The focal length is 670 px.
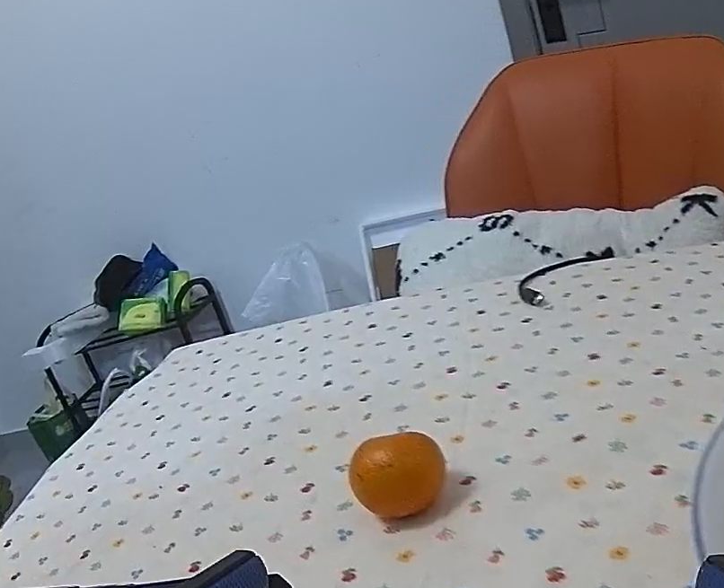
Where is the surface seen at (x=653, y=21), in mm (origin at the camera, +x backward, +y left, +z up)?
(-1450, -679, 702)

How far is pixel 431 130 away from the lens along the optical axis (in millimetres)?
1716

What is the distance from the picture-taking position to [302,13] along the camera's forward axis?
1676mm

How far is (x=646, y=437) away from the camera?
28.3 centimetres

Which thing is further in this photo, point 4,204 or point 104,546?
point 4,204

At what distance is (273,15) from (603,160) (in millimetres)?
1137

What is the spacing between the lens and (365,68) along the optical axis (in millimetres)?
1693

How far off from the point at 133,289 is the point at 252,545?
176.4cm

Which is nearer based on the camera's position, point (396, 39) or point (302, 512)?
point (302, 512)

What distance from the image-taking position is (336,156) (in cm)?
180.2

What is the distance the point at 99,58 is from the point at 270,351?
168.5cm

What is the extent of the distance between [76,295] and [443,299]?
196.0 centimetres

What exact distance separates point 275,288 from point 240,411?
124.9 cm

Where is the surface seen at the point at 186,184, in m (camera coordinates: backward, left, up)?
(-1.934, 0.524, 0.332)

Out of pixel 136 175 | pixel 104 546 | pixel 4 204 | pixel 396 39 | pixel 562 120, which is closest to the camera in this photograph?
pixel 104 546

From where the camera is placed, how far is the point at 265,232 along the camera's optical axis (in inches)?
76.20

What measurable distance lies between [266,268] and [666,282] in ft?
5.30

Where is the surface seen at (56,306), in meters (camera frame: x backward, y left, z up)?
(-2.227, 1.098, -0.010)

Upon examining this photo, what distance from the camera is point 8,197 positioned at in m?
2.11

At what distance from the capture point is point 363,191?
5.968ft

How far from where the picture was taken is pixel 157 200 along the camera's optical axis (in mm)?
1977

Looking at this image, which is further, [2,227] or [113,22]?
[2,227]

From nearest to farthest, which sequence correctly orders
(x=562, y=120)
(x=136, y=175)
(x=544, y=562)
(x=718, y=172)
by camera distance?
(x=544, y=562) → (x=718, y=172) → (x=562, y=120) → (x=136, y=175)
